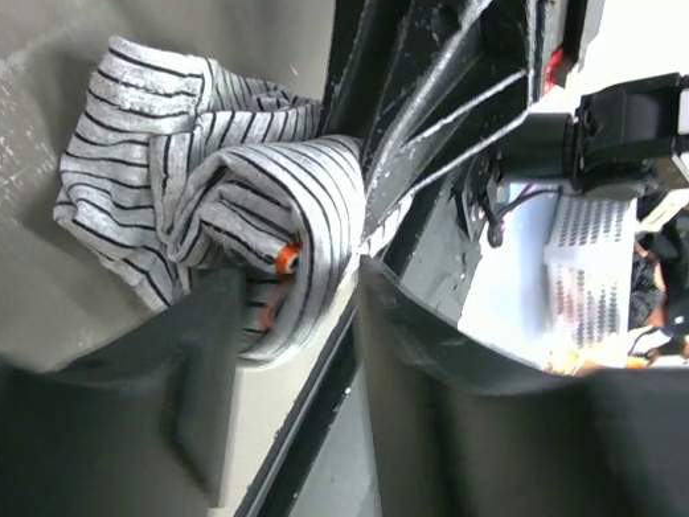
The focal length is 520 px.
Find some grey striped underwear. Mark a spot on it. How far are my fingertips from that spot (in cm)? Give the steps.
Where the fingertips would meet: at (298, 267), depth ≈ 14.9 cm
Grey striped underwear: at (199, 167), depth ≈ 14.0 cm
Forward = object depth - fingertip depth = 14.0 - 14.9 = -0.9 cm
Right of the fingertips ≈ -2.7 cm
Down from the fingertips ≈ -2.8 cm
Distance = √(forward² + right² + down²) = √((-0.9)² + (-2.7)² + (-2.8)²) = 4.0 cm
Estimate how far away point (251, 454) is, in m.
0.21
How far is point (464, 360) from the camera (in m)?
0.07
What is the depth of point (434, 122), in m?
0.17
